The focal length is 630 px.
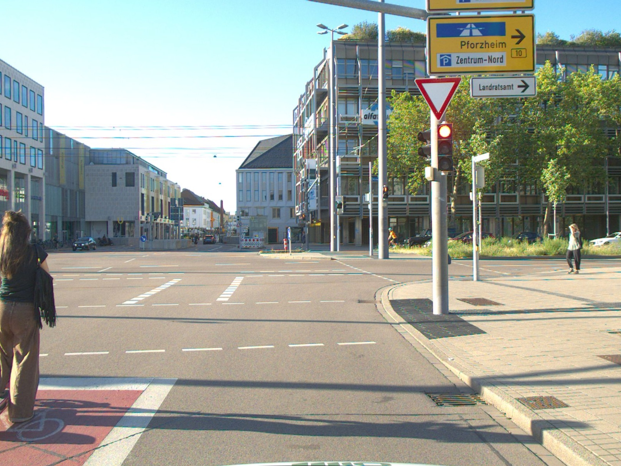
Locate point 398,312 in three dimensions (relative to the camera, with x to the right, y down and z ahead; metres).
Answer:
(1.64, 1.40, 11.62)

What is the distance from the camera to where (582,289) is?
581 inches

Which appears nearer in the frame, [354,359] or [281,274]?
[354,359]

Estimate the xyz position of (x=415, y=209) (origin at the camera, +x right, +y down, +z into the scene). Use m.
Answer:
(11.29, -2.38, 67.70)

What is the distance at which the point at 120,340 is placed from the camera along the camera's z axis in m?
8.59

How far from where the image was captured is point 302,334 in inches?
361

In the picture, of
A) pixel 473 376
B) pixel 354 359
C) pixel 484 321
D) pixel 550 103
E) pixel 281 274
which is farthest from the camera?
pixel 550 103

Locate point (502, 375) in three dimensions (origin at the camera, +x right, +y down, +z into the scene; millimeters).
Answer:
(1972, 1392, 6451)

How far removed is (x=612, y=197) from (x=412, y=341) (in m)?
70.2

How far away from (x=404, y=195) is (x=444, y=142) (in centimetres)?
943

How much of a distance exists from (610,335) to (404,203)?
59630 mm

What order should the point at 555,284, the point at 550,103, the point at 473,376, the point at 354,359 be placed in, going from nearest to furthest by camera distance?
the point at 473,376, the point at 354,359, the point at 555,284, the point at 550,103

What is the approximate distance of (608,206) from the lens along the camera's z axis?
228 ft

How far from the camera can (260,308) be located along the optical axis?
12.1 m

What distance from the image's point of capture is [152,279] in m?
19.3

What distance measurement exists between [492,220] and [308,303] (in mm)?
59923

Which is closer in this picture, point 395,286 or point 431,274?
point 395,286

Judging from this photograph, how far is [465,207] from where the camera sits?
67.6 meters

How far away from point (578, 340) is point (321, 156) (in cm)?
6476

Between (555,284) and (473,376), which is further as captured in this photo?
(555,284)

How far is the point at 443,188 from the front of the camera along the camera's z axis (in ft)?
205

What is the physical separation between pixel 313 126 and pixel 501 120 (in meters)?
20.3

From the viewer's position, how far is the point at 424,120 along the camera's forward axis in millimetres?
61117
